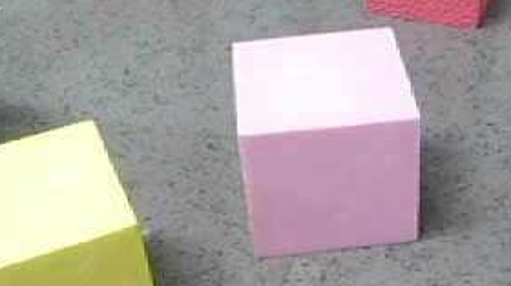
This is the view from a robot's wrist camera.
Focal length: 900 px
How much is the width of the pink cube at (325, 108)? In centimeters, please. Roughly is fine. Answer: 6 centimeters
